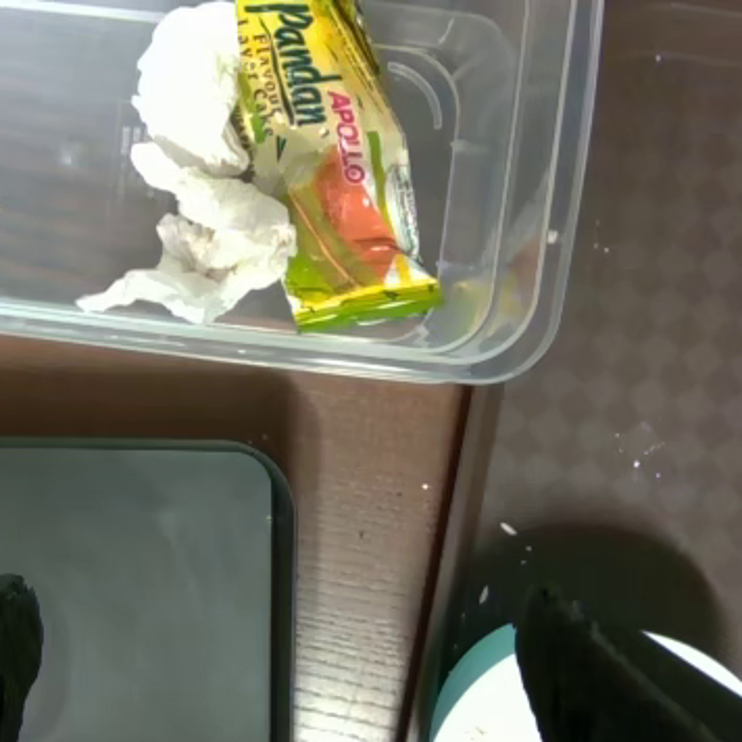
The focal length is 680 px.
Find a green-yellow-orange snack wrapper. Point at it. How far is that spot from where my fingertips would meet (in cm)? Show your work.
Where the fingertips would meet: at (268, 617), depth ~ 9.5 cm
Green-yellow-orange snack wrapper: at (332, 188), depth ~ 24.7 cm
Forward = object depth - fingertip depth = 24.7 - 9.5 = 15.2 cm
Right of the fingertips ~ 2.2 cm
Down from the fingertips ~ -10.2 cm
Straight-line distance = sqrt(forward**2 + right**2 + down**2) = sqrt(15.2**2 + 2.2**2 + (-10.2)**2) = 18.4 cm
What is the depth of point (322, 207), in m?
0.248
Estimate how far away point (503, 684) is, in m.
0.222
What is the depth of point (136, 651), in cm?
27.1
